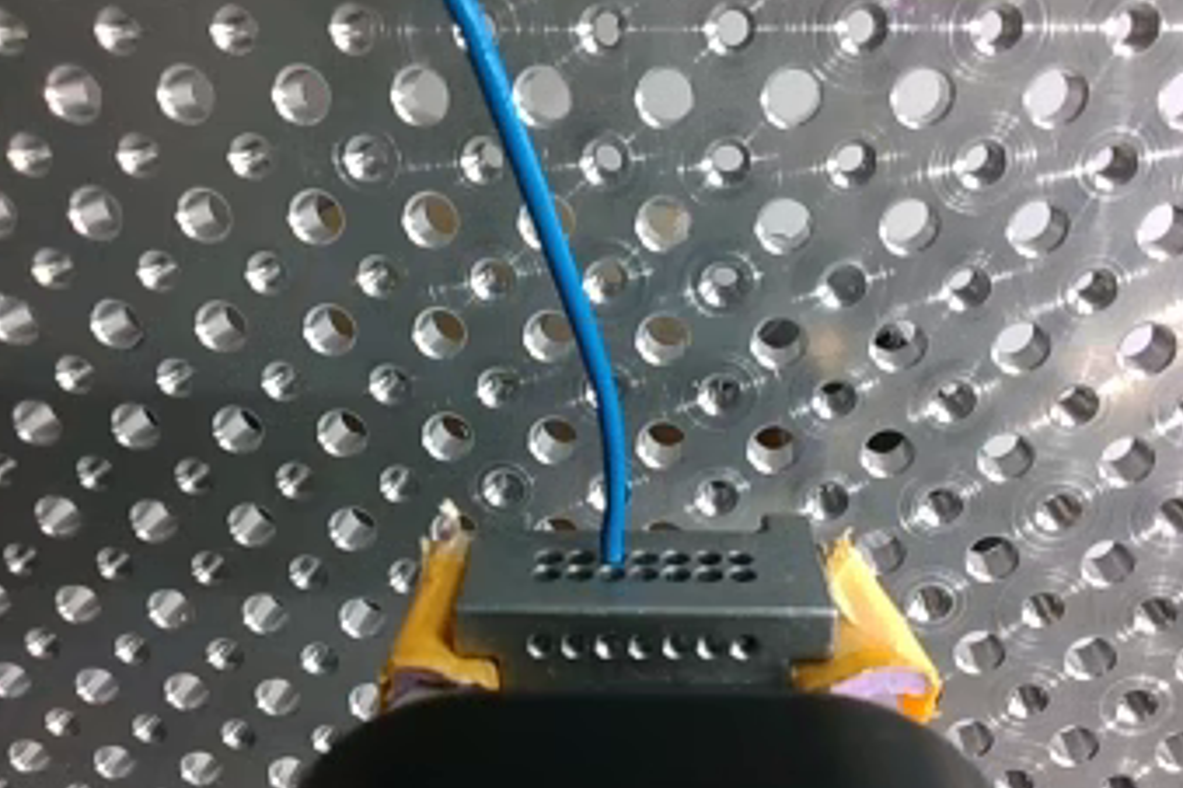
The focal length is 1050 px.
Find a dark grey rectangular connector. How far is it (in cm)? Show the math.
Location: (710, 615)
Opposite edges: (458, 606), (828, 600)
Apparent size = sqrt((828 - 458)^2 + (606 - 600)^2) = 370 px
Physical size: about 4.1 cm
Distance from the camera = focal length * physical size / apparent size = 1050 * 4.1 / 370 = 11.6 cm
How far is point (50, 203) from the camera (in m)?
0.186
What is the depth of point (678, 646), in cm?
11.6
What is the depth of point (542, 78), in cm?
17.0
